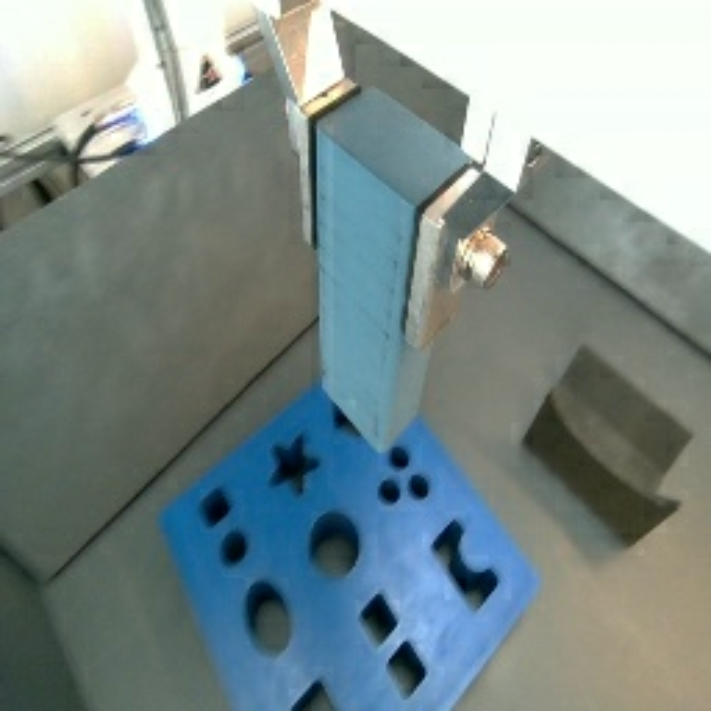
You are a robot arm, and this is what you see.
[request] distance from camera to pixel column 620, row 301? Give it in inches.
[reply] 21.5 inches
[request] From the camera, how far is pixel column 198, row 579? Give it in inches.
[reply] 13.5 inches
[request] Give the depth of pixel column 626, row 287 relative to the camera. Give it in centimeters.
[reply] 54.6 centimeters
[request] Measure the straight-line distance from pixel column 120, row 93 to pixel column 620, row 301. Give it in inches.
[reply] 31.8 inches
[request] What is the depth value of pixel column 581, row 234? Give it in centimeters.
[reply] 57.0 centimeters
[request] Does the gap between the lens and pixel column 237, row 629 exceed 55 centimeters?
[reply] no
